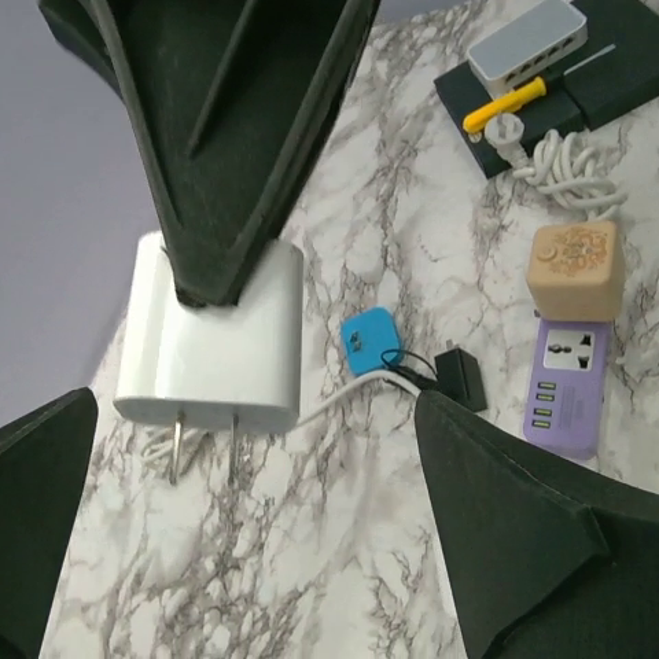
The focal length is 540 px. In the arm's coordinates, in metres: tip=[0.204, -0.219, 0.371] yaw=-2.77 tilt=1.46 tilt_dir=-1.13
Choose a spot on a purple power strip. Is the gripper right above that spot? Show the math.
Purple power strip: pixel (566, 397)
Going straight down, the gripper lands at: (254, 404)
Gap right in the picture: about 0.070 m
Gap up in the picture: about 0.117 m
Picture right, in the arm's axes = (cos(yaw), sin(yaw)) = (cos(-2.77), sin(-2.77)) = (-0.932, -0.363)
Picture up, in the arm's axes = (-sin(yaw), cos(yaw)) = (0.363, -0.932)
Move = gap right * picture right + gap up * picture up = 0.070 * (-0.932, -0.363) + 0.117 * (0.363, -0.932) = (-0.023, -0.134) m
Goal = tip + move = (0.204, -0.219) + (-0.023, -0.134) = (0.181, -0.353) m
Distance to move = sqrt((-0.023)^2 + (-0.134)^2) = 0.136 m
Lined up (within 0.02 m)? 0.136 >= 0.02, so no
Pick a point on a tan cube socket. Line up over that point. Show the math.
Tan cube socket: pixel (578, 264)
Going straight down, the gripper lands at: (254, 404)
Gap right in the picture: about 0.105 m
Gap up in the picture: about 0.186 m
Picture right, in the arm's axes = (cos(yaw), sin(yaw)) = (cos(-2.77), sin(-2.77)) = (-0.932, -0.363)
Picture up, in the arm's axes = (-sin(yaw), cos(yaw)) = (0.363, -0.932)
Move = gap right * picture right + gap up * picture up = 0.105 * (-0.932, -0.363) + 0.186 * (0.363, -0.932) = (-0.030, -0.211) m
Goal = tip + move = (0.204, -0.219) + (-0.030, -0.211) = (0.174, -0.430) m
Distance to move = sqrt((-0.030)^2 + (-0.211)^2) = 0.213 m
Lined up before moving (within 0.02 m)? 0.213 >= 0.02, so no
